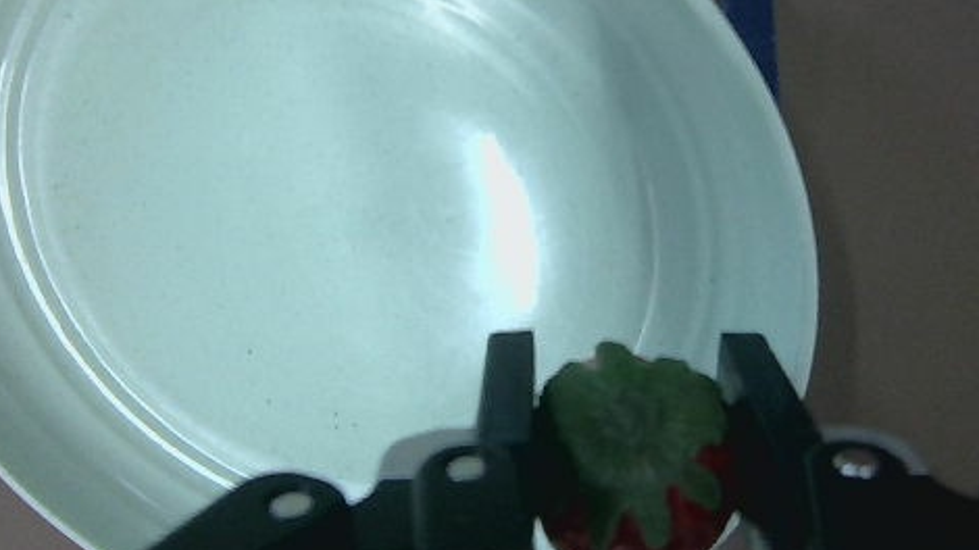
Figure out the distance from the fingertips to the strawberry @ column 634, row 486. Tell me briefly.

The separation between the fingertips and the strawberry @ column 634, row 486 measures 27 millimeters.

